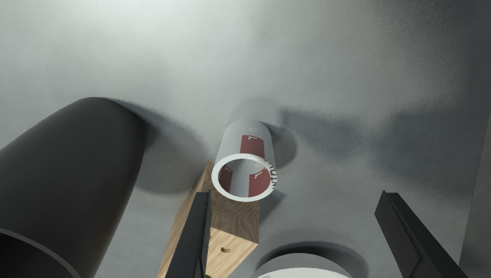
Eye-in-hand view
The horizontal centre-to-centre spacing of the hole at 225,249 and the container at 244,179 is 6 cm.
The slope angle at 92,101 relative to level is 80 deg.
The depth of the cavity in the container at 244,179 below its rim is 4 cm.
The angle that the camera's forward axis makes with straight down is 36 deg.
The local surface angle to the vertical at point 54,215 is 0 deg.
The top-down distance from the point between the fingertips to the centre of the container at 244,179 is 5 cm.
